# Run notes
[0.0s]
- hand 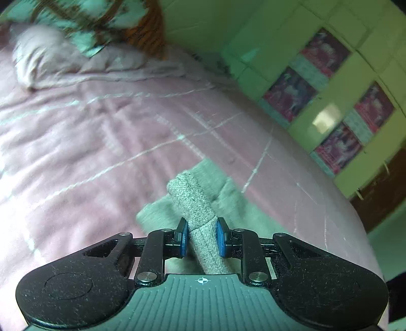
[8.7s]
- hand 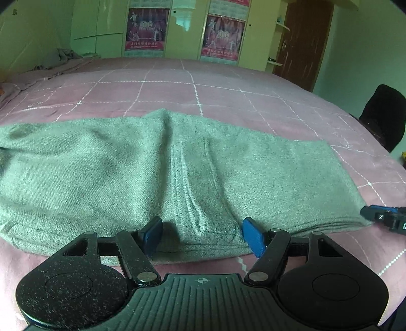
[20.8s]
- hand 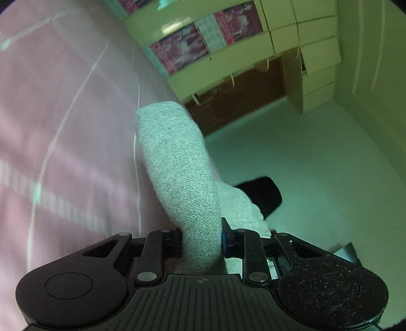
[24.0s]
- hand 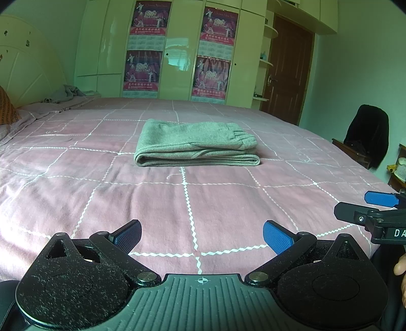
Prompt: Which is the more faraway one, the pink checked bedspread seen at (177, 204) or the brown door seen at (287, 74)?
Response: the brown door

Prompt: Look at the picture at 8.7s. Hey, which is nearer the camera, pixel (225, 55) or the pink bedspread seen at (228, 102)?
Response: the pink bedspread seen at (228, 102)

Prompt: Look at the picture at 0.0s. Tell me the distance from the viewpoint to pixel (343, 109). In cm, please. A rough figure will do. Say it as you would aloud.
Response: one hundred forty-one centimetres

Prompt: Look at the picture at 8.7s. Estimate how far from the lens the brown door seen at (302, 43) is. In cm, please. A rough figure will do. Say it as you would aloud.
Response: one hundred ninety-five centimetres

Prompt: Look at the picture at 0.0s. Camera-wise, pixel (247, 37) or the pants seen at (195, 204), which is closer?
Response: the pants seen at (195, 204)

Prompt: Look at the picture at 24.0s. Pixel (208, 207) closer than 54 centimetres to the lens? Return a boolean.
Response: true

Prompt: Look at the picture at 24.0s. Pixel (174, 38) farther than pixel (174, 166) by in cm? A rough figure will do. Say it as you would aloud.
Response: one hundred twenty-two centimetres

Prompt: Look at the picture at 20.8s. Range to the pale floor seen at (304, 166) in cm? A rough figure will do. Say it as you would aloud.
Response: two hundred thirty-four centimetres

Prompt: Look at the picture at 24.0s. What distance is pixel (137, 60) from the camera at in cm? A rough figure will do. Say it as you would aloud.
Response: one hundred sixty-two centimetres

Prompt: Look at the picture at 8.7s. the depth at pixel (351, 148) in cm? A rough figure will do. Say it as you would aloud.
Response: forty centimetres

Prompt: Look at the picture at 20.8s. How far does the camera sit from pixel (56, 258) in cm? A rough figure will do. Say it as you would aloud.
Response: nine centimetres

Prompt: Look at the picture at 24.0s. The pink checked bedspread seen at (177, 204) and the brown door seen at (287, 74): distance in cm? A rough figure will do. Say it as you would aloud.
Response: three hundred two centimetres

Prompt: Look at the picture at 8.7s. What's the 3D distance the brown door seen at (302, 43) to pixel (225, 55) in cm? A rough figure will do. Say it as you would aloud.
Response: one hundred forty-two centimetres

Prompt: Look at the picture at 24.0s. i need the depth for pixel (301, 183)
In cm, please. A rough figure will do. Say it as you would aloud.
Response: thirty-eight centimetres

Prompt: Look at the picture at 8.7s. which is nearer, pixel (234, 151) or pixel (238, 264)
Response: pixel (238, 264)

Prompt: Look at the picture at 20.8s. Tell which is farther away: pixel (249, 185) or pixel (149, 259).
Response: pixel (249, 185)

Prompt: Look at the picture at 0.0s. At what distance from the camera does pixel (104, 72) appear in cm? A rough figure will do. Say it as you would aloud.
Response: thirty-four centimetres

